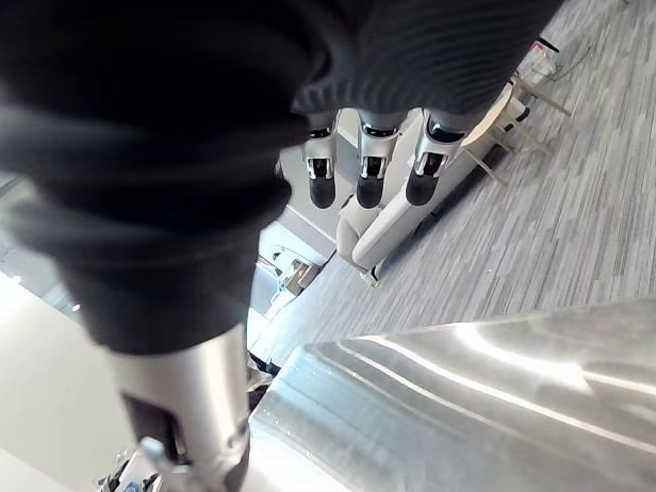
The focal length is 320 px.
Q: I need to know if the point at (x=377, y=46) is closer than 13 cm to the camera. Answer in JSON.
A: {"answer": true}
Q: Quick check: how far is the point at (x=377, y=46) from the point at (x=504, y=278)? (in cm) No need to be exact. Answer in JSON.
A: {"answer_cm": 163}
Q: How far off is the point at (x=504, y=278) from whoever took this picture? (in cm) No need to be exact. Answer in JSON.
A: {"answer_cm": 148}
Q: Please tell me the depth of the point at (x=72, y=118) as seen from the camera. (in cm) No need to be exact. Answer in JSON.
A: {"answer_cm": 5}
Q: Under 13 cm from the camera, the point at (x=464, y=79)? Answer in JSON.
A: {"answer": true}
Q: How far is it from the point at (x=463, y=273) over to the point at (x=72, y=118)? (in cm) No need to be exact. Answer in JSON.
A: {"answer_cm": 192}
Q: From the camera, how far is the point at (x=595, y=166)? (in cm) No need to be exact. Answer in JSON.
A: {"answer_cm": 143}
